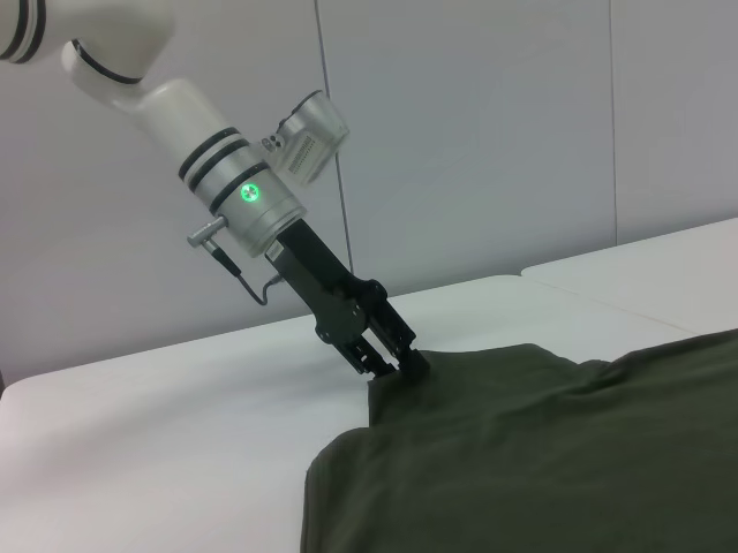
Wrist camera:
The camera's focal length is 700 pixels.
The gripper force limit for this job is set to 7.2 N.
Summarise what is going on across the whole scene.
A white and silver robot arm with a black two-fingered gripper reaches down to a dark green cloth. The cloth lies on a white table, with a pale panelled wall behind it.

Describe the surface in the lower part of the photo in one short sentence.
It is a smooth white tabletop.

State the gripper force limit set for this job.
7.2 N

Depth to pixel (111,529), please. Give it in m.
Roughly 0.440 m.

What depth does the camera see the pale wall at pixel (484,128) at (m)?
Roughly 0.880 m.

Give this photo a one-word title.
Robot

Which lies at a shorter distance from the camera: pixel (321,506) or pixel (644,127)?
Pixel (321,506).

